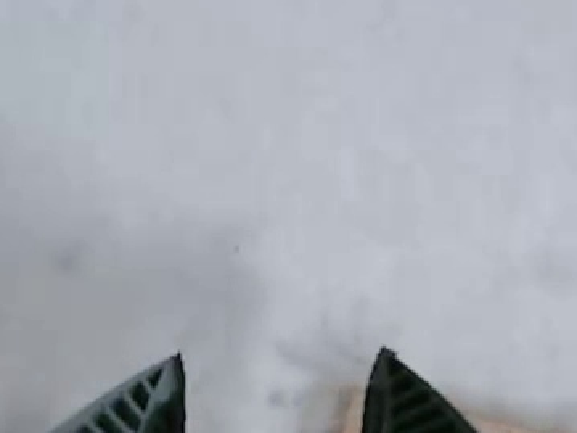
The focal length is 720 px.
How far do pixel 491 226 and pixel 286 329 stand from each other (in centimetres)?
5.0

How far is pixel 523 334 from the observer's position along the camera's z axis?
0.160 metres

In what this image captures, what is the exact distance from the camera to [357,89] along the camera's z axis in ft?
0.529

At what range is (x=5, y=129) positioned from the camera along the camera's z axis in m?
0.145

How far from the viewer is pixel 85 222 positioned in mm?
145

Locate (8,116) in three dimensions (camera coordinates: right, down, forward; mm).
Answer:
(-57, -20, 145)

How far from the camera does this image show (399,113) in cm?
16.2

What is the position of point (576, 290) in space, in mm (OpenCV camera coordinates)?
(62, 16, 164)

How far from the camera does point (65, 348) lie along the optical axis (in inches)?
5.54

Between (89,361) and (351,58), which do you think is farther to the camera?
(351,58)

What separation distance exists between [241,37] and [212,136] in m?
0.022

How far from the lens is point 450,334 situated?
15.7 cm

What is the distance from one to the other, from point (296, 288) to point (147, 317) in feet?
0.104

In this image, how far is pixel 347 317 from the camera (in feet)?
0.503

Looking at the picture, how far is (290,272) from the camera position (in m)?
0.152

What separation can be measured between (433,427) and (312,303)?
0.052 meters

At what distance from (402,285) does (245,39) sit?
0.205ft

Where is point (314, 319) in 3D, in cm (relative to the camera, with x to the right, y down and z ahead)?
(0.5, 2.2, 15.2)

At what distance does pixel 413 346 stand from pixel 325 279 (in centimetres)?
2.4
